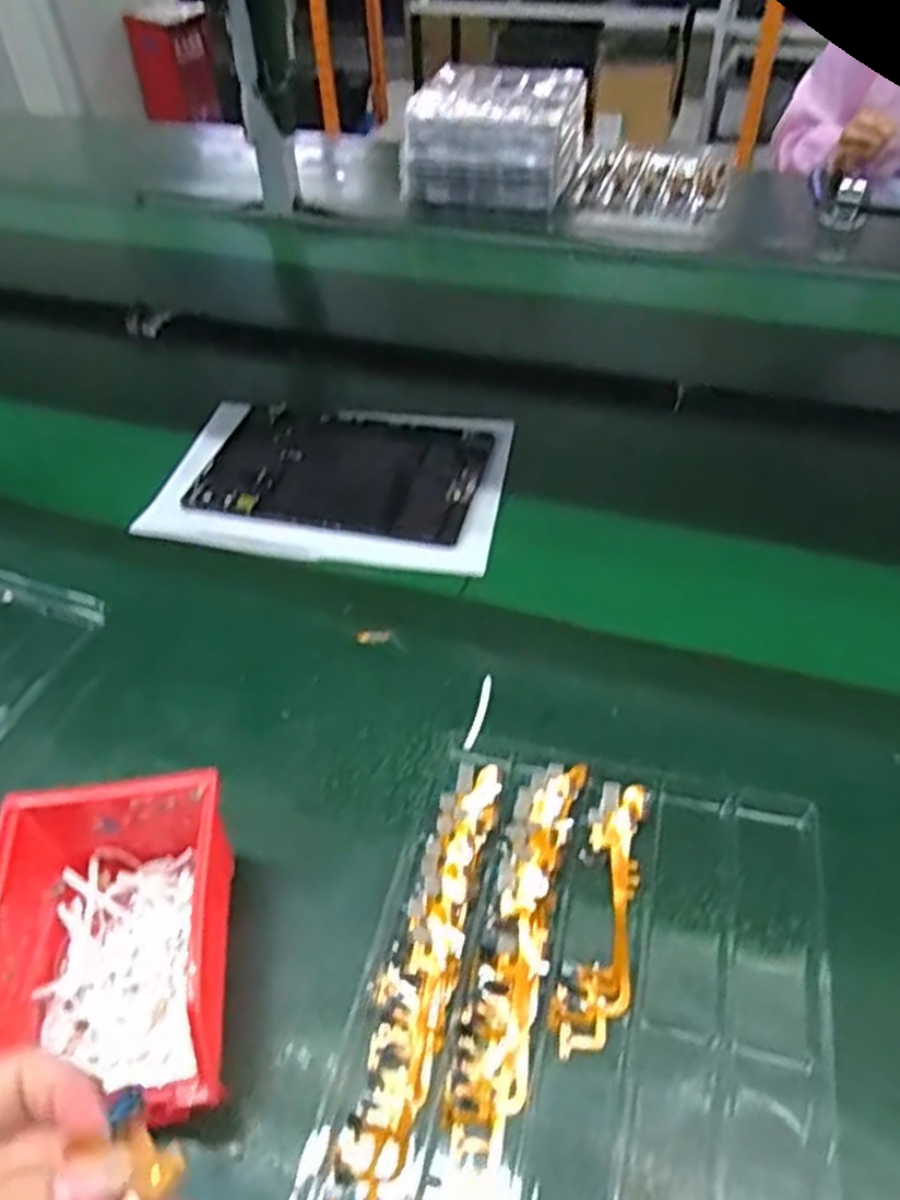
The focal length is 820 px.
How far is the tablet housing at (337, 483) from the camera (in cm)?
70.3
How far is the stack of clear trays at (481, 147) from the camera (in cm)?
122.6
